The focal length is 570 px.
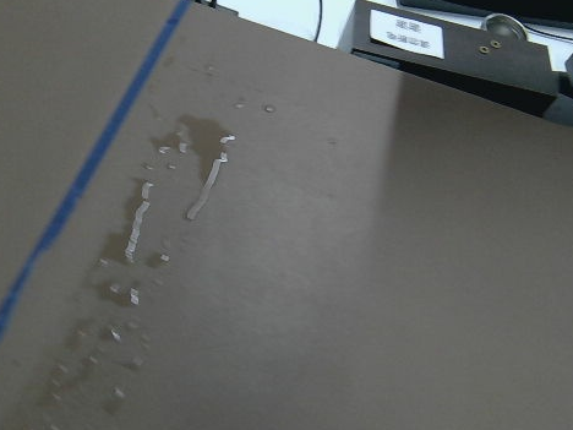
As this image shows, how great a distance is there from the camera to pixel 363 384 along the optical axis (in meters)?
0.364

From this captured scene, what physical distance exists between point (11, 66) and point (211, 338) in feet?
0.863

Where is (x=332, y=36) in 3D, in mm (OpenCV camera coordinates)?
(54, -212, 681)

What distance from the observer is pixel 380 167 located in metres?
0.461

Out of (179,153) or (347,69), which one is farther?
(347,69)

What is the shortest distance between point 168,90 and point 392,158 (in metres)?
0.190

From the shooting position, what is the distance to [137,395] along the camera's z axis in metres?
0.330

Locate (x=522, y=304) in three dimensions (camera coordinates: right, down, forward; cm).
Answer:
(17.6, 6.7, 42.2)

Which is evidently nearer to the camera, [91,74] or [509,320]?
[509,320]

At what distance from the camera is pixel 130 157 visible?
1.362 ft

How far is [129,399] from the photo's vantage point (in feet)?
1.077

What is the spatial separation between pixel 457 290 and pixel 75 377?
0.267 metres

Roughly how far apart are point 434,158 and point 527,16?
19.0cm

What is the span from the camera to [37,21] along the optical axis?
463 mm

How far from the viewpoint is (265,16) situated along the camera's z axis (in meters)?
0.674

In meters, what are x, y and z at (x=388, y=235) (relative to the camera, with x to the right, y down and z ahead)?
(0.077, 0.016, 0.428)

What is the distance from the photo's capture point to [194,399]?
33.6 centimetres

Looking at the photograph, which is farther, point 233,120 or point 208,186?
point 233,120

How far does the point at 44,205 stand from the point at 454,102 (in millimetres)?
357

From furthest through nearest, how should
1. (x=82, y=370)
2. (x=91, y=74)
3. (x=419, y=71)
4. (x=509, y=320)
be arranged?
(x=419, y=71) → (x=91, y=74) → (x=509, y=320) → (x=82, y=370)

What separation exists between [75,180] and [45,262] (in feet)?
0.214

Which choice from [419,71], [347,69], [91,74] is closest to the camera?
[91,74]

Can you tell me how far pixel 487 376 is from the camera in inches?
15.17
